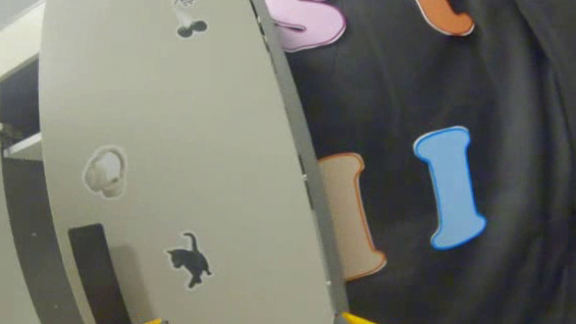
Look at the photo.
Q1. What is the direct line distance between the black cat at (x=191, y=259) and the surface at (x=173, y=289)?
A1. 3.9cm

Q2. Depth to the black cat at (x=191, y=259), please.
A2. 29.2cm

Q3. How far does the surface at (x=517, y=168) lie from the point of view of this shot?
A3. 71.0cm

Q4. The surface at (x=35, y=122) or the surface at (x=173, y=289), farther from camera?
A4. The surface at (x=35, y=122)

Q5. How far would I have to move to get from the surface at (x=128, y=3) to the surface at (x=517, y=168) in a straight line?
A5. 90.9cm

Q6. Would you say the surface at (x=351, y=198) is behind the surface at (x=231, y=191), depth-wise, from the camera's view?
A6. Yes

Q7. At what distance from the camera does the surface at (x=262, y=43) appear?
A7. 37.0cm

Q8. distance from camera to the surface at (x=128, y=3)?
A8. 30.4cm

